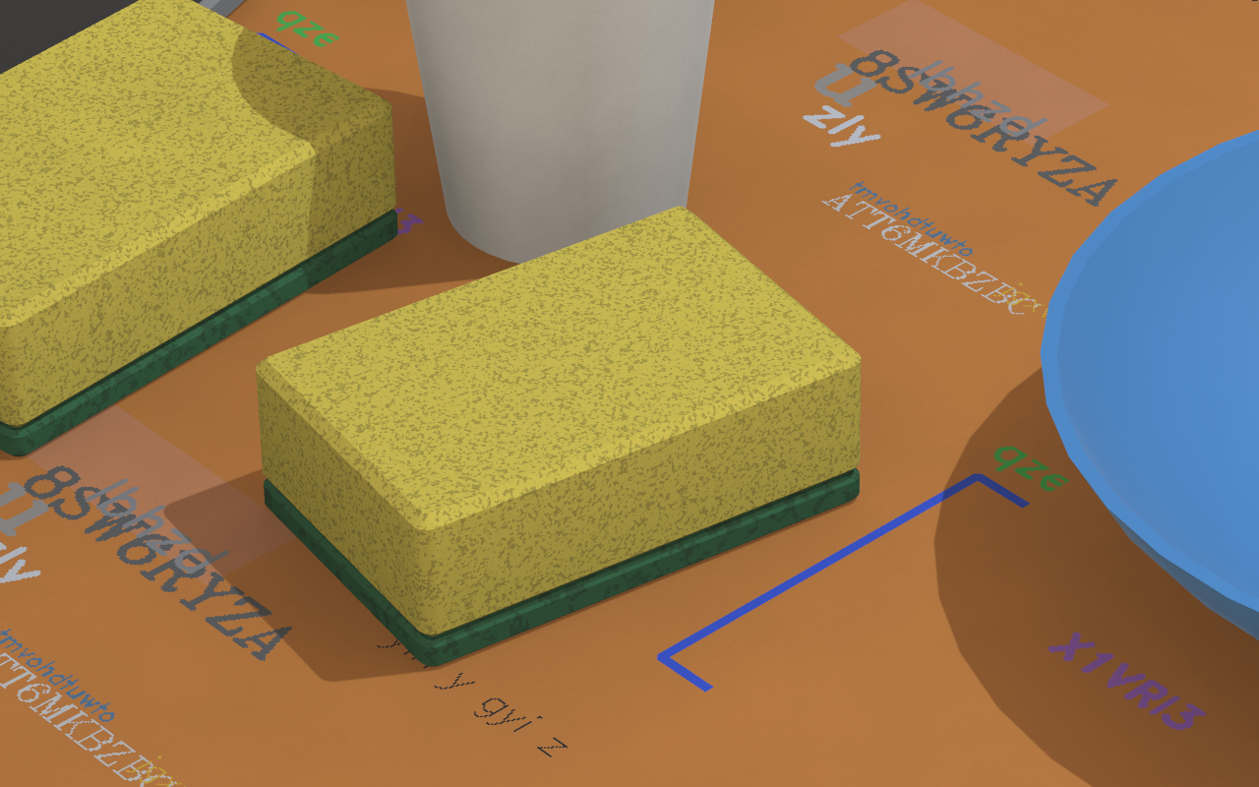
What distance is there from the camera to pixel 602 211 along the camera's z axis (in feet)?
3.560

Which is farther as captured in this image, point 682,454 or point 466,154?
point 466,154

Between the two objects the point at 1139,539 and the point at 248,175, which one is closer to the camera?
the point at 1139,539

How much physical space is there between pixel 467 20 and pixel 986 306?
0.115 metres

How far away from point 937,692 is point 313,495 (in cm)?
11.9

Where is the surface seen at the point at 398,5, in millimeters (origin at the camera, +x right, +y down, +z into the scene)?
(-48, -81, 1174)

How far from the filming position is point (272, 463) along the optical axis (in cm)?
102.1

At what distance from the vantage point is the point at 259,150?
107.1cm

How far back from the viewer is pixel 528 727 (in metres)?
0.979

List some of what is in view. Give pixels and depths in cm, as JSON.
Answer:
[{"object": "sponge", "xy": [558, 433], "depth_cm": 99.3}]

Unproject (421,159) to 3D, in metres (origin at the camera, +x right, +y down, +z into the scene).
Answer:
(-0.042, -0.047, 1.126)

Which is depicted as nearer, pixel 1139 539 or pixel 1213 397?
pixel 1139 539

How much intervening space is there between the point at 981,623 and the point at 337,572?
0.116 m

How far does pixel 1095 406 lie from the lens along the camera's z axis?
1004mm

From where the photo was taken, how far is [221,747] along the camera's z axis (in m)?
0.976

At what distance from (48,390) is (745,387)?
0.134m

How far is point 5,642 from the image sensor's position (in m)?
1.000

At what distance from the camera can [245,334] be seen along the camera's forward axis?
1077 millimetres
